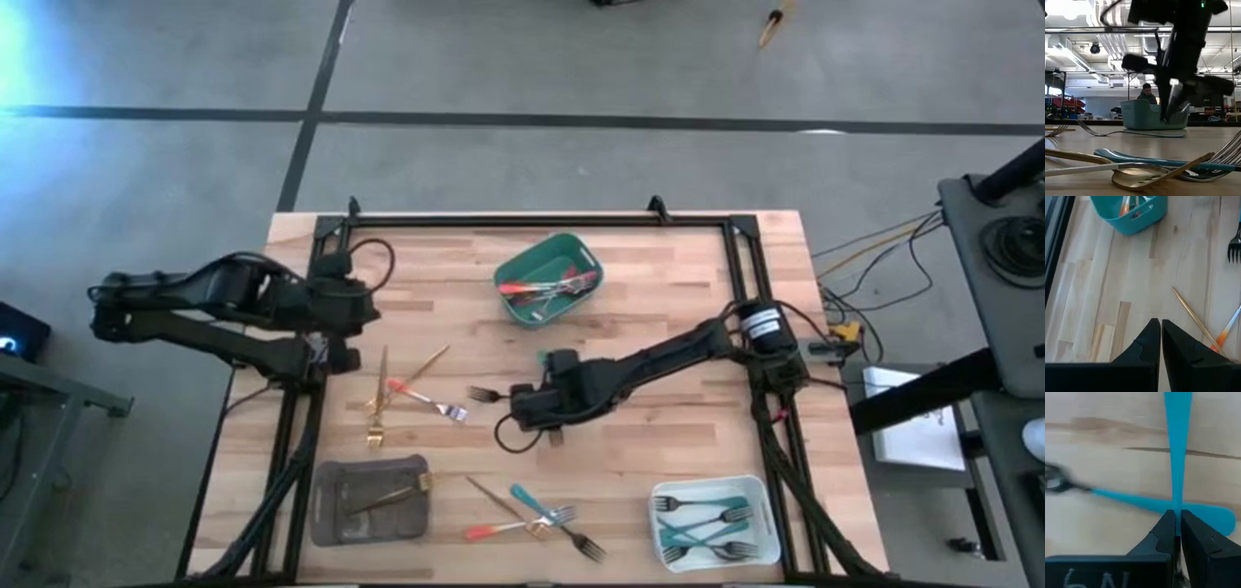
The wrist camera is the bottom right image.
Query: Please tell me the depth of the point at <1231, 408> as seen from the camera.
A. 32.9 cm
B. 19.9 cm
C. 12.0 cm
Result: C.
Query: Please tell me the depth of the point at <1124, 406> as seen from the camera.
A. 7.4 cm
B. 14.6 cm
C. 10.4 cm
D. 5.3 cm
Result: B.
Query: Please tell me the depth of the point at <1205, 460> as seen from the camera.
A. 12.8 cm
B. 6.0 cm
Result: A.
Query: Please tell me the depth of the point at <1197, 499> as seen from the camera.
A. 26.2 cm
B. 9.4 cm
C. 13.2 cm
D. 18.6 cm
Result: C.
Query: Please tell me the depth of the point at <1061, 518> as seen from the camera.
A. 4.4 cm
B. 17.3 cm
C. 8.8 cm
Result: B.
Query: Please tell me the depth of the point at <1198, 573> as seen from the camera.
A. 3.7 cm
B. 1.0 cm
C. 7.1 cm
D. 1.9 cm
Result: C.
